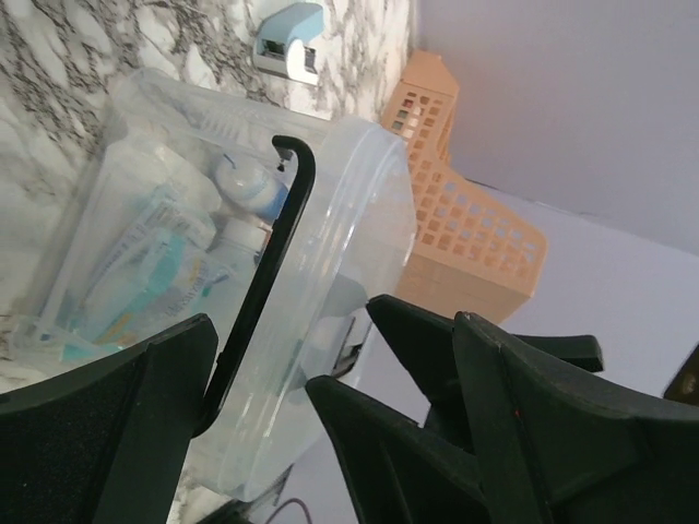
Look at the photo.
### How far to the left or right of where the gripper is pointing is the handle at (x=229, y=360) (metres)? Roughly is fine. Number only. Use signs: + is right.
-0.04

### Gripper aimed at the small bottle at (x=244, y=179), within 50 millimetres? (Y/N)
N.

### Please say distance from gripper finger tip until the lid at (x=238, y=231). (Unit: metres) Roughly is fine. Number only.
0.19

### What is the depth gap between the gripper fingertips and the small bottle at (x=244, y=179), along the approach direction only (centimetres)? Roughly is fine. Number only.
14

